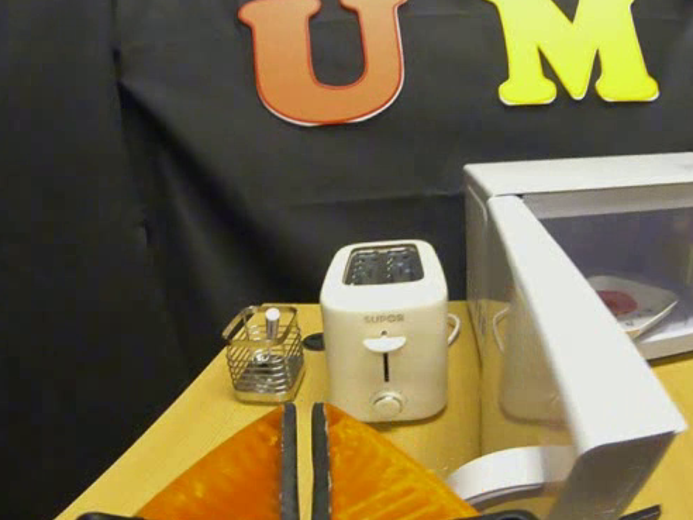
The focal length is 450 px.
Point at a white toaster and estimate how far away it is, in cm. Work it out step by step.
Position in the image: (385, 330)
Edge pixels: (324, 337), (447, 328)
Apparent span = √((447 − 324)² + (337 − 328)²) = 123 px
True span ≈ 10.8 cm
Depth = focal length × true span ÷ apparent span = 450 × 10.8 ÷ 123 = 39.5 cm
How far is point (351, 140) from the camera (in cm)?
73.5
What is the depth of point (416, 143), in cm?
72.5
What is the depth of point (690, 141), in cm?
63.8
